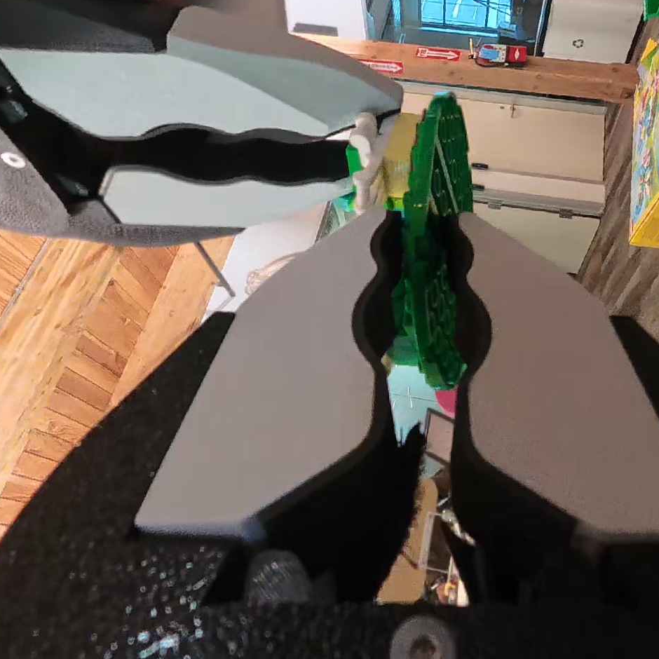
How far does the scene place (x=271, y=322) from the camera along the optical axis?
0.315 ft

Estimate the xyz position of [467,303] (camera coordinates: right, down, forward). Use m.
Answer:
(0.025, -0.005, 0.097)

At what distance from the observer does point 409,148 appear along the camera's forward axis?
0.437 ft

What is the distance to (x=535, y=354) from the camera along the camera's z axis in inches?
3.31

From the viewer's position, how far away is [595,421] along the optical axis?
74mm

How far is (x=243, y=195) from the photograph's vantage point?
16.8 centimetres

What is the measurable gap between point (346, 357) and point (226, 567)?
0.107 ft

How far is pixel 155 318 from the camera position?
15.147 feet

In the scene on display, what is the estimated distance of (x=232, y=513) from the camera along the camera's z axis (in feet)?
0.229

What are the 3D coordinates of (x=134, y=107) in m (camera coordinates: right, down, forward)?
(-0.047, -0.056, 0.143)

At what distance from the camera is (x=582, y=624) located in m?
0.052

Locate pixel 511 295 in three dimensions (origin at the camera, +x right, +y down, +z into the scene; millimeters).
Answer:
(32, -6, 95)

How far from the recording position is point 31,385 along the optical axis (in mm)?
3156
